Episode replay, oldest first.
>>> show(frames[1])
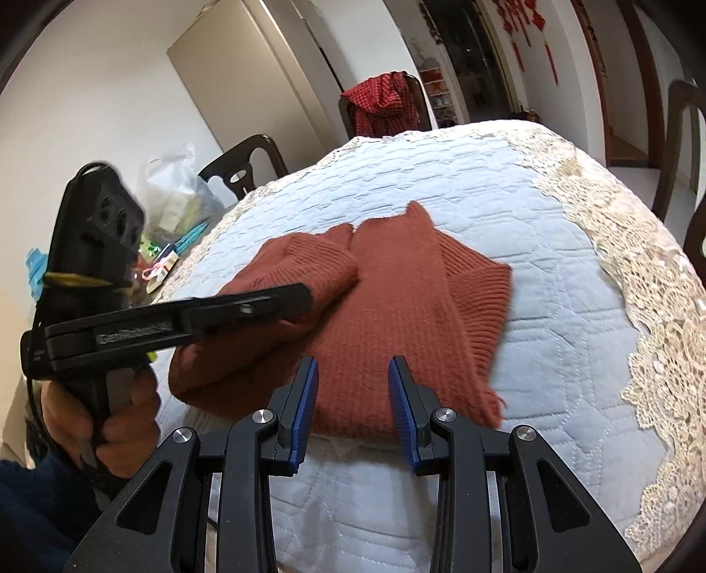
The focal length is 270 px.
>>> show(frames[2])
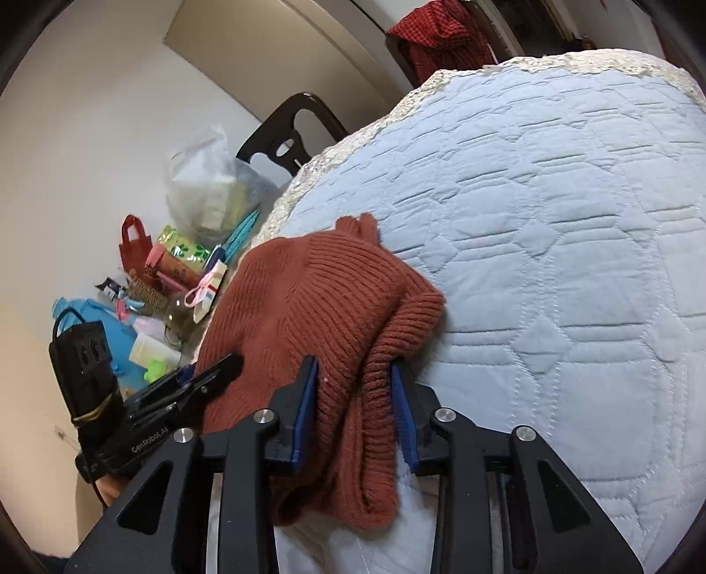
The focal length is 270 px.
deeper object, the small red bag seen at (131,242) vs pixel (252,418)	small red bag seen at (131,242)
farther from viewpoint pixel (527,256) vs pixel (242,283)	pixel (242,283)
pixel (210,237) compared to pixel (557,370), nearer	pixel (557,370)
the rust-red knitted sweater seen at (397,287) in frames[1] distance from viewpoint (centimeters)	17.0
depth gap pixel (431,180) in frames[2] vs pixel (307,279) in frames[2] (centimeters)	3.4
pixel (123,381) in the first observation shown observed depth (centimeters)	9.6
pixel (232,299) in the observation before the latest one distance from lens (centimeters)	11.0
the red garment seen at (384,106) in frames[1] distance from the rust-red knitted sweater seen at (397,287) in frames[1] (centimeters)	96.5
